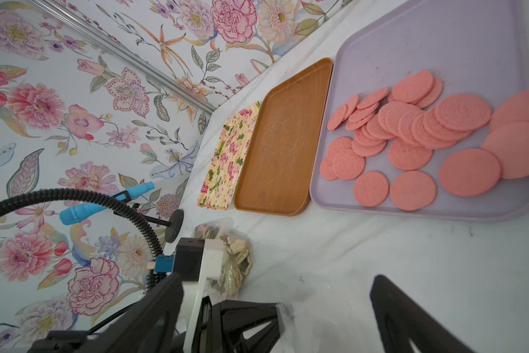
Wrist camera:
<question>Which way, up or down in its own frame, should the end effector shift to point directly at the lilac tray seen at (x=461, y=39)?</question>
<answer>Go up.</answer>
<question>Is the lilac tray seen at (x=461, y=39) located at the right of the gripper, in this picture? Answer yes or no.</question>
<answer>yes</answer>
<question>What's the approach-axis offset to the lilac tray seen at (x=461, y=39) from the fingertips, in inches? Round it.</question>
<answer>Something like 8 in.</answer>
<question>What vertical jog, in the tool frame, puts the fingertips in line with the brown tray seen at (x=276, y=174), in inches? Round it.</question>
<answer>Shift 4 in down.</answer>
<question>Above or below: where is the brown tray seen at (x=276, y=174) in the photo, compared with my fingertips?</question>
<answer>The brown tray seen at (x=276, y=174) appears above the fingertips in the photo.</answer>
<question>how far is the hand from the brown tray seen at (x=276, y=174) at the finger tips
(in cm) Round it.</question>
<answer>roughly 31 cm</answer>
